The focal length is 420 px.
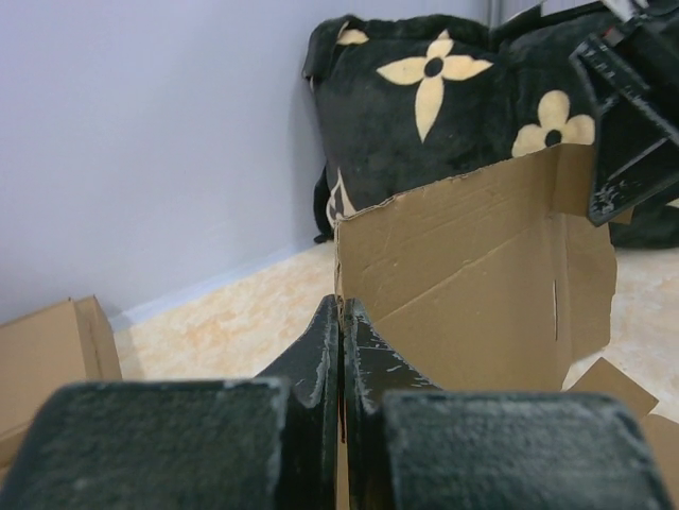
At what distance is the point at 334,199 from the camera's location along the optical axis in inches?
26.79

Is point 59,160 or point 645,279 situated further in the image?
point 645,279

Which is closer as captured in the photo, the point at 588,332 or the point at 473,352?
the point at 473,352

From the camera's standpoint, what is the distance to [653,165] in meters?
0.260

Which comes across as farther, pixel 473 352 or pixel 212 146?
pixel 212 146

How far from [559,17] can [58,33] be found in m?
0.641

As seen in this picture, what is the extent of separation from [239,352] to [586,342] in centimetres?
40.8

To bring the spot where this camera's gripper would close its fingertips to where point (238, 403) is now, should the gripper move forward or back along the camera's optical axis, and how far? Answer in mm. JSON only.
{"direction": "back", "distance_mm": 116}

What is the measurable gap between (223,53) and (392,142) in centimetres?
26.8

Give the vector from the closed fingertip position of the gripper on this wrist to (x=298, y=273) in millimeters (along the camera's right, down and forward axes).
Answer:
(-77, 10, 531)

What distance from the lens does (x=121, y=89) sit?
0.525 metres

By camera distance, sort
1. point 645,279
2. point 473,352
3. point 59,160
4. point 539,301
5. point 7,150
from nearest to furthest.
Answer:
point 473,352 < point 539,301 < point 7,150 < point 59,160 < point 645,279

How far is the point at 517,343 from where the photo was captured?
12.49 inches

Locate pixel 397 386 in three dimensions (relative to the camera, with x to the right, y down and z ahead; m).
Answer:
(0.010, 0.024, 0.077)

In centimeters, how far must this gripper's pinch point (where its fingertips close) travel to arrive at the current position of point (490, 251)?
14.1

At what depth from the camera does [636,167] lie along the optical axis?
0.879ft

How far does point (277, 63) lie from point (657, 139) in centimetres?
52.5

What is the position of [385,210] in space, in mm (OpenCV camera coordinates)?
(17, -19, 178)

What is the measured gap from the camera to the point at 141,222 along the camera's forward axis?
1.972 feet

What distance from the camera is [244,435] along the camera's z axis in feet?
0.104

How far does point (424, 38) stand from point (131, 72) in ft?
1.368

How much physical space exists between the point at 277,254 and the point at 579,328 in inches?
19.17

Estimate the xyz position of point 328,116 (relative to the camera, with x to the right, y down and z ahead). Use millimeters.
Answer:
(-25, -214, 636)

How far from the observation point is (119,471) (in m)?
0.030

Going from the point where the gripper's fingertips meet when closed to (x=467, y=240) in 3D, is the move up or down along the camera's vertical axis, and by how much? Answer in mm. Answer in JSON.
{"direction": "up", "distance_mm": 28}

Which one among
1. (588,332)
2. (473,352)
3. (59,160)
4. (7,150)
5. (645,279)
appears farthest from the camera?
(645,279)

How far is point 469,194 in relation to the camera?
0.750 ft
